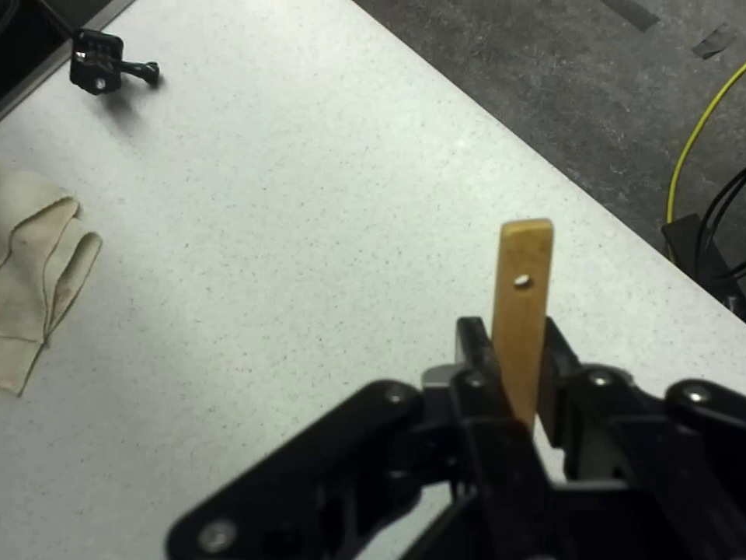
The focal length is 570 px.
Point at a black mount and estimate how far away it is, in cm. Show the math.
Location: (96, 62)
Opposite edges: (113, 90), (118, 36)
Size in pixels = √((118 - 113)² + (90 - 36)²) = 54 px
True size ≈ 4.4 cm
Depth = focal length · true size / size in pixels = 570 · 4.4 / 54 = 46.4 cm
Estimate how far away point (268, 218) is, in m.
0.40
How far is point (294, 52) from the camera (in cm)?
44.2
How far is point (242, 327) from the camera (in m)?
0.38
